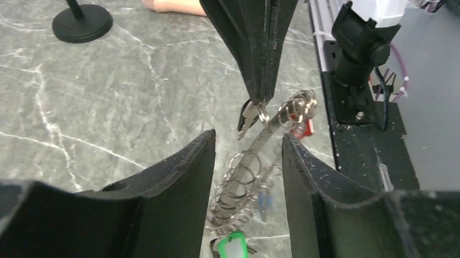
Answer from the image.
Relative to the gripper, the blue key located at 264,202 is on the right.
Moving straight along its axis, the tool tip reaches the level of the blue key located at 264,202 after 55 mm.
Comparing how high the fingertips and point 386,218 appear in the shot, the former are higher.
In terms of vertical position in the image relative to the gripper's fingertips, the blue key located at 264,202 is further down.
